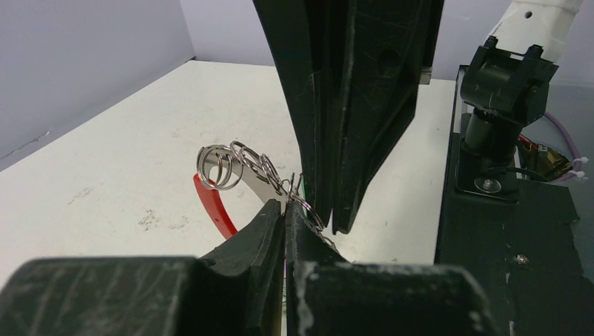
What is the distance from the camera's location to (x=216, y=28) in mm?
850

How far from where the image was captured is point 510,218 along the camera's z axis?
0.35 meters

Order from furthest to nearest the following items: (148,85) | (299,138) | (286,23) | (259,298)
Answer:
(148,85) → (299,138) → (286,23) → (259,298)

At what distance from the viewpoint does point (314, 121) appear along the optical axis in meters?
0.12

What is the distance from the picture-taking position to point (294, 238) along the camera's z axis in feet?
0.31

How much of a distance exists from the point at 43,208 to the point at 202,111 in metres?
0.31

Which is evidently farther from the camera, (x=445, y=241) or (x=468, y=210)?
(x=468, y=210)

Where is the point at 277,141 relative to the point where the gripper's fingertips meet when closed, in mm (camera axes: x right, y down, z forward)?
(-26, -69, 367)

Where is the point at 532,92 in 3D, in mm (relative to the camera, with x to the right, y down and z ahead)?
(260, -87, 328)

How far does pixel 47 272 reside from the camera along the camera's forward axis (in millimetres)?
33

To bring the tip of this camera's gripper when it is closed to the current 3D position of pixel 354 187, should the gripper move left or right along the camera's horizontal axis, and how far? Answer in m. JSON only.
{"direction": "right", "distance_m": 0.030}

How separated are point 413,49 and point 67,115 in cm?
76.8

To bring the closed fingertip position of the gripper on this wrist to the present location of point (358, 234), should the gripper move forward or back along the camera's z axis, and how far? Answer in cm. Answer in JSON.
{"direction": "forward", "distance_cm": 20.4}

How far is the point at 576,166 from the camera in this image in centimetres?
39.6

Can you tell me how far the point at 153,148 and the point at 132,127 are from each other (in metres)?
0.11

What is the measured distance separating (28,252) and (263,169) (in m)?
0.41

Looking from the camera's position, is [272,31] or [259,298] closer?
[259,298]

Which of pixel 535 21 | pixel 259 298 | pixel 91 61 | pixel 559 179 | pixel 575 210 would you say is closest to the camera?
pixel 259 298

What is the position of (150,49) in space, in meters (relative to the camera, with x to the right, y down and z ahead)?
(-0.381, -0.323, 0.794)

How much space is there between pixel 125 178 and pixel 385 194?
39.8 cm

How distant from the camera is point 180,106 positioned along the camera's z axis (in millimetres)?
654

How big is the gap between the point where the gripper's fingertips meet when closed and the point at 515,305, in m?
0.27

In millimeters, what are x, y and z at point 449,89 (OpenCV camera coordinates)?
(308, -165, 602)

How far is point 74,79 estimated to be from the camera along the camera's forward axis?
0.64m

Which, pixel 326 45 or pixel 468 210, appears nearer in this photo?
pixel 326 45

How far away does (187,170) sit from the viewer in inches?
18.86

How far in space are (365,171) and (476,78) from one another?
1.041ft
